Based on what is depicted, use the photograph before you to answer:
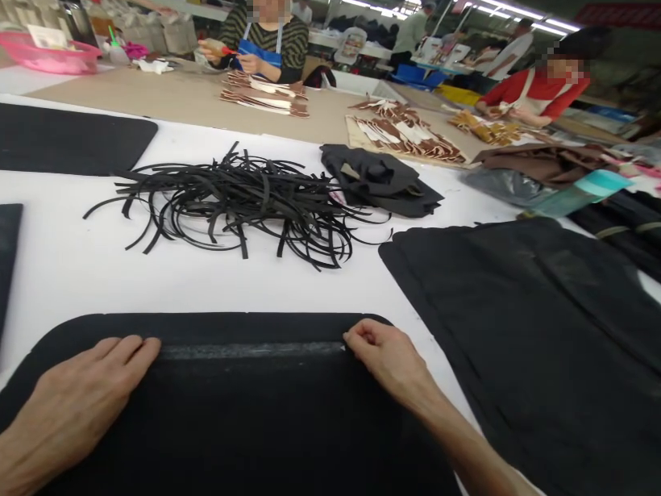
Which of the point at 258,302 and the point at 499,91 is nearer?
the point at 258,302

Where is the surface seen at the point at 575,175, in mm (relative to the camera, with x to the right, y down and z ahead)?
(622, -256, 710)

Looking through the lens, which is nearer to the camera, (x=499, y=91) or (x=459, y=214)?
(x=459, y=214)

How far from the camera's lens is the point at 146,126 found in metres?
0.538

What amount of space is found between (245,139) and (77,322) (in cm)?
64.7

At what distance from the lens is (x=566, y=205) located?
2.495 ft

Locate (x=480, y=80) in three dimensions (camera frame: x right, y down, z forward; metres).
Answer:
(3.123, -4.665, 5.119)

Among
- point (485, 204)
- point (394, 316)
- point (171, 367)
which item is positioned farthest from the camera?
point (485, 204)

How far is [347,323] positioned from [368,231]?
0.247m

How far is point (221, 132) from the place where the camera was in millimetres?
622

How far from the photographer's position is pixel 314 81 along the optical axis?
5.170 ft

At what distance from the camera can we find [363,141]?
86.2 centimetres

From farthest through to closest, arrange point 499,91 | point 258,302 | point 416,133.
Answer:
1. point 499,91
2. point 416,133
3. point 258,302

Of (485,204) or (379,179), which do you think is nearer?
(379,179)

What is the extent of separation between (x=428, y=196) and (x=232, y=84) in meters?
1.040

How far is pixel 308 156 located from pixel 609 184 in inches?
27.95

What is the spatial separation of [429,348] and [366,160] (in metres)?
0.605

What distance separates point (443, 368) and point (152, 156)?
734 mm

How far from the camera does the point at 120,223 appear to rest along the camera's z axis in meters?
0.357

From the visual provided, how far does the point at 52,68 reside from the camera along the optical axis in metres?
0.563

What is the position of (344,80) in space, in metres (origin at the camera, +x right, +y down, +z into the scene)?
(0.111, -1.678, 1.708)

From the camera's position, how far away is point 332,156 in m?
0.675

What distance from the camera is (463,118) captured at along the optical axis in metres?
1.315
